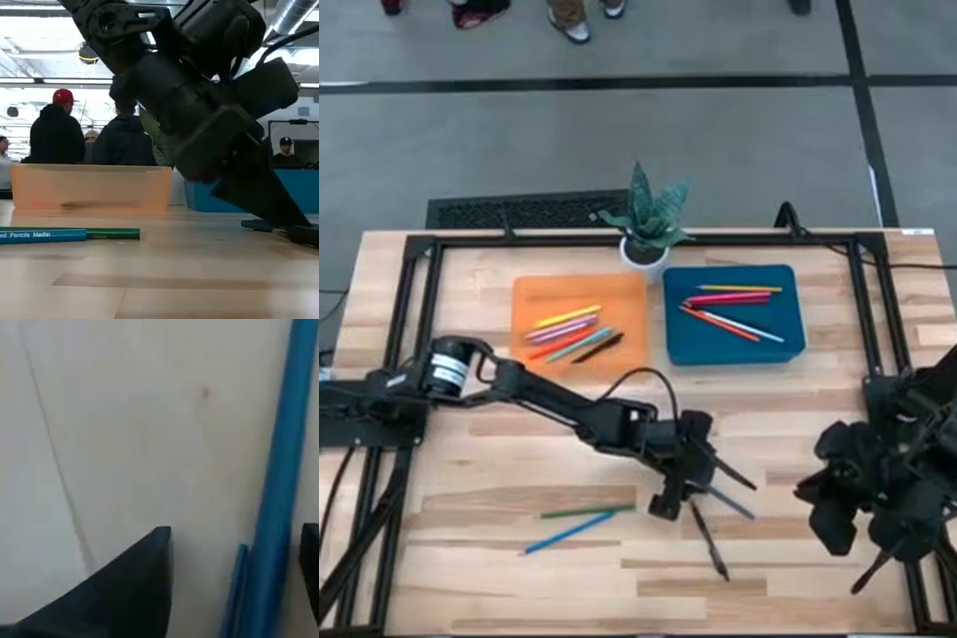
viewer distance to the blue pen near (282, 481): 10.3cm
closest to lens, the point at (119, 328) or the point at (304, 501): The point at (304, 501)
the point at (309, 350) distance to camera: 11.7cm
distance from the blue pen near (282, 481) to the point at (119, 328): 7.2cm
